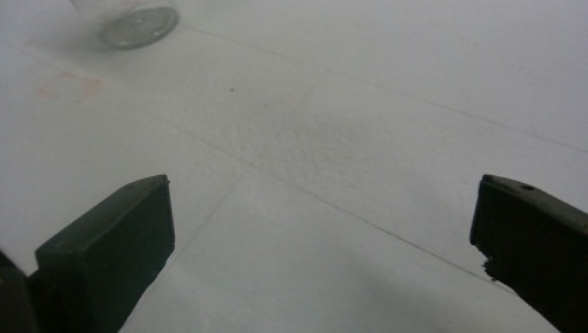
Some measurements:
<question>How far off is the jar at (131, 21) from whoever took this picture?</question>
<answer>about 279 millimeters</answer>
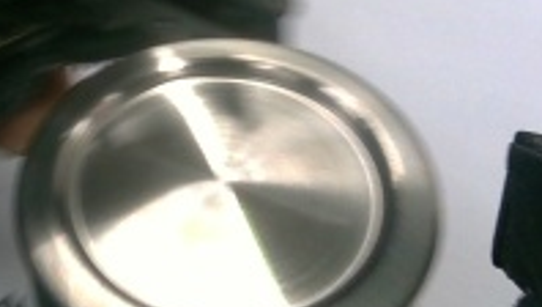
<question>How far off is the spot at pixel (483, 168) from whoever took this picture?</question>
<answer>about 302 millimeters</answer>
